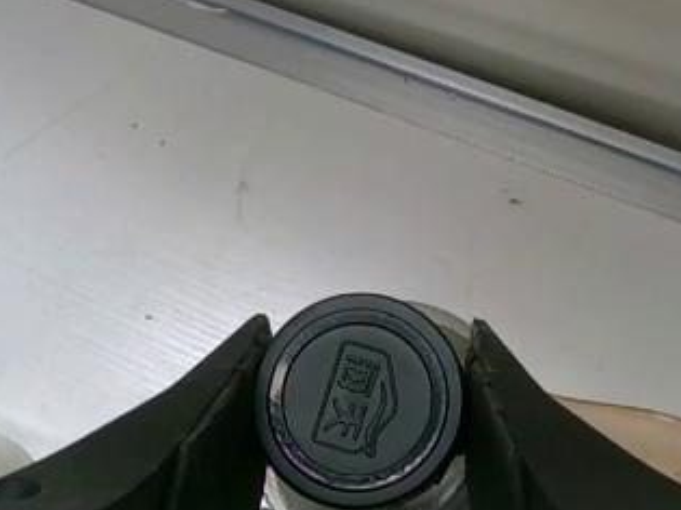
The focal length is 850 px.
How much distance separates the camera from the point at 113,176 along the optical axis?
428mm

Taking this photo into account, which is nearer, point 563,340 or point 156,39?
point 563,340

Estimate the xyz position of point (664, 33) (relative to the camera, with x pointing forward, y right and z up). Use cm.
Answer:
(38.6, 15.2, 10.4)

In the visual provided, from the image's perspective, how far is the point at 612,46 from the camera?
0.408m

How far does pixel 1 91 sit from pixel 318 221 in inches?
7.21

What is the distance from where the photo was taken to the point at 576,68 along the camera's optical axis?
1.417 ft

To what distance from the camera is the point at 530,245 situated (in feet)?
1.322

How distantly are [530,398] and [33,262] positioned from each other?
1.141ft

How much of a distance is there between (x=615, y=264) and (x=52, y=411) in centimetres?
26.5

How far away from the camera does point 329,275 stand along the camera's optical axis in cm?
40.1

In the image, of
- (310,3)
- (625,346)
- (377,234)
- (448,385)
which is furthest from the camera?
(310,3)

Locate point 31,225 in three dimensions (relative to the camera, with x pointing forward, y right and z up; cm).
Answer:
(41.8, -14.8, 1.4)

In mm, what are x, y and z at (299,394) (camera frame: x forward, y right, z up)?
(121, -6, -20)

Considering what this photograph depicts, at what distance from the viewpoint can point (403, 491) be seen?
0.117 meters

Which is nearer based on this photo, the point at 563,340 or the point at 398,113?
the point at 563,340

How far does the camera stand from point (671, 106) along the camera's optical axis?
0.426m

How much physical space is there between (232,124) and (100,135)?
0.066 metres

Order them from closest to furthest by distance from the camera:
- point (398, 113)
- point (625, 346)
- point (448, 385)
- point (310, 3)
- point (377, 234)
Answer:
point (448, 385) < point (625, 346) < point (377, 234) < point (398, 113) < point (310, 3)

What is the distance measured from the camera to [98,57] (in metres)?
0.457

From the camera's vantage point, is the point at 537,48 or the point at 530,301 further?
the point at 537,48

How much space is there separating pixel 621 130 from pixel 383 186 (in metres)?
0.143

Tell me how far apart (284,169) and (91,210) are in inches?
3.74

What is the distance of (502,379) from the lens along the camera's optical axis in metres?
0.113
